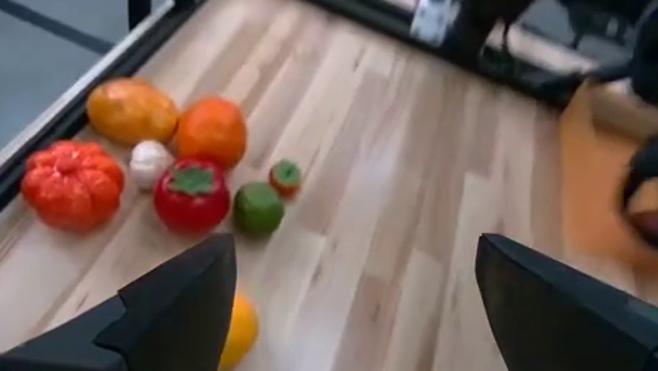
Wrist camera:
<question>How far from the camera would you say the tomato at x=193, y=193 is? (in inches)</question>
<answer>16.0 inches</answer>
<question>Can you tell how far the point at x=104, y=36 is from the camera? (in inches)</question>
<answer>70.6 inches</answer>
<question>Is the point at x=611, y=276 out past 14 inches from the camera?</question>
<answer>Yes</answer>
<question>How far is the orange pumpkin at x=73, y=183 from where the picture was taken? (in inches)</question>
<answer>15.3 inches</answer>
<question>The tomato at x=193, y=193 and the orange pumpkin at x=73, y=183: distance? (in inches)</question>
<answer>3.8 inches</answer>
<question>Please tell me the depth of the point at x=205, y=86 as seen from the camera. (in inches)</question>
<answer>22.3 inches</answer>
<question>Given 8 inches, is the point at x=363, y=368 nearer the camera than that?</question>
<answer>No</answer>
<question>I'd like the distance from the camera to the point at x=280, y=146. (in inches)</question>
<answer>21.4 inches</answer>
